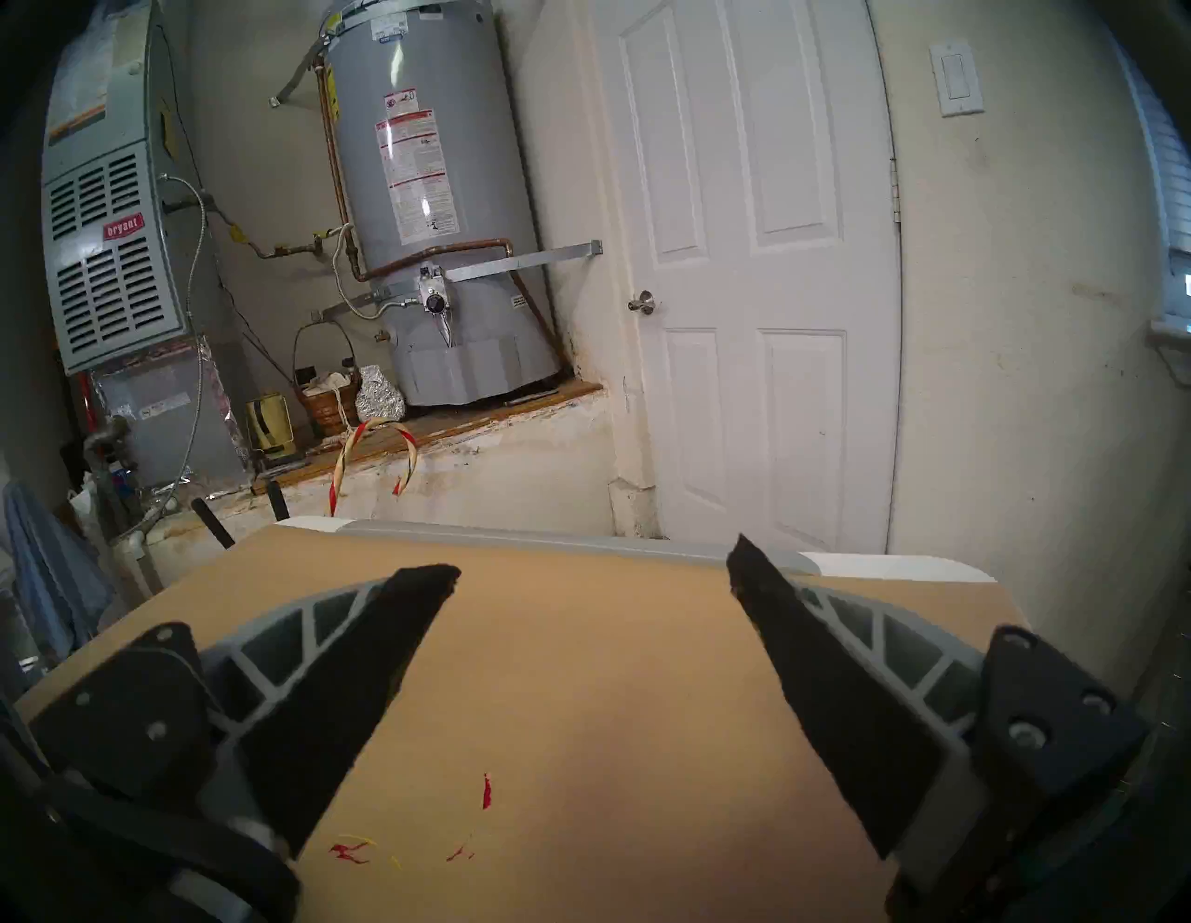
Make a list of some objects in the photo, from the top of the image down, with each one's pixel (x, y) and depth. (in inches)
1. white light switch: [959, 91]; 19.0 in
2. gray water heater: [421, 117]; 48.9 in
3. white door: [752, 139]; 34.0 in
4. crumpled foil object: [377, 396]; 60.3 in
5. brown wicker basket: [323, 409]; 56.2 in
6. yellow container: [270, 424]; 50.9 in

